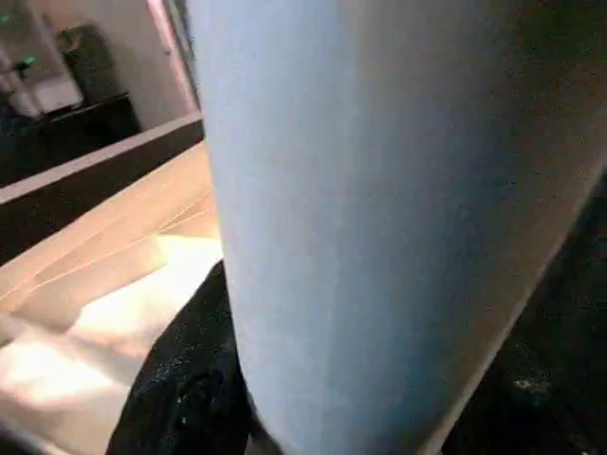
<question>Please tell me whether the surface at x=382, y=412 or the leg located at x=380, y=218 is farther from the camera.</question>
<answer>Probably the surface at x=382, y=412.</answer>
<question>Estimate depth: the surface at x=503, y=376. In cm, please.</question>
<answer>Its depth is about 7.4 cm.</answer>
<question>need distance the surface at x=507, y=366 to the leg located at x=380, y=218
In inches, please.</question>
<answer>They're about 2.1 in apart.</answer>
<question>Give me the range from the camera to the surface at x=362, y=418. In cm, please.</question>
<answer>Close to 6.6 cm.</answer>
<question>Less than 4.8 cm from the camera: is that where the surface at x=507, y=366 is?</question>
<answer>no</answer>
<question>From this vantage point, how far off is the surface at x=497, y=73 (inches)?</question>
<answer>Its depth is about 1.4 in.</answer>
